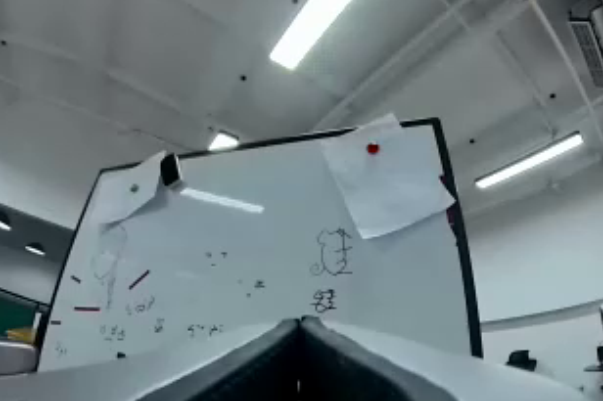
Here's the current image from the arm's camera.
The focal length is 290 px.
Question: Let me know whether the paper sheet near x=390, y=186 exceeds 40 centimetres in width.
Answer: no

Question: Estimate the camera's range to the paper sheet near x=390, y=186. Measure in cm.
Answer: 64.4

